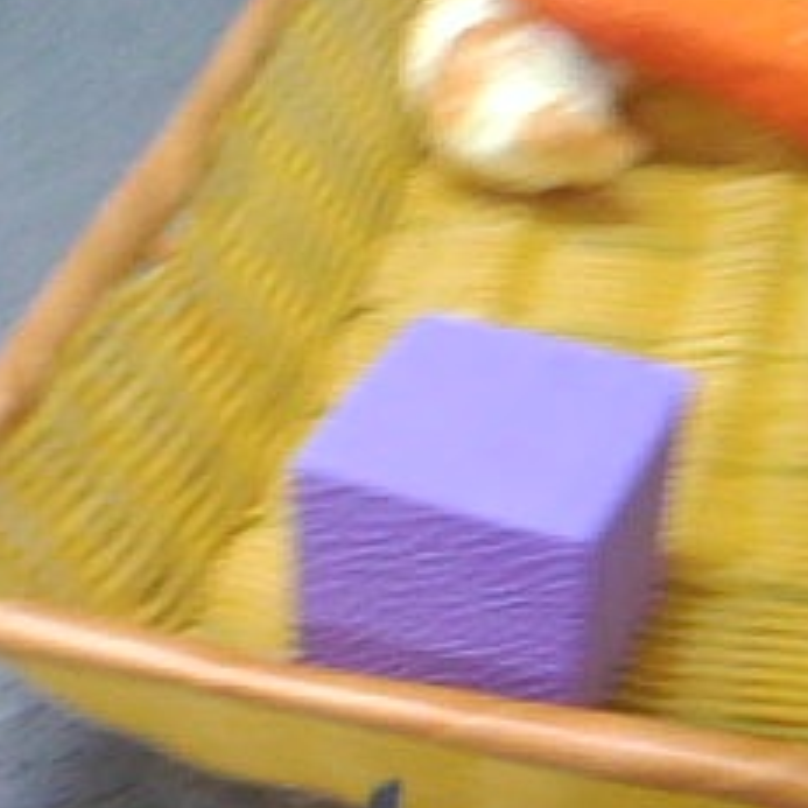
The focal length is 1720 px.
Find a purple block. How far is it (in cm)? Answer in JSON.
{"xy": [484, 487], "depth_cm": 31.2}
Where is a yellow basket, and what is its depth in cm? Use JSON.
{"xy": [89, 526], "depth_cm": 35.6}
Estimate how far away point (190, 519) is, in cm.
38.7
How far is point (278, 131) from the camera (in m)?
0.473
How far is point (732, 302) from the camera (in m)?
0.474
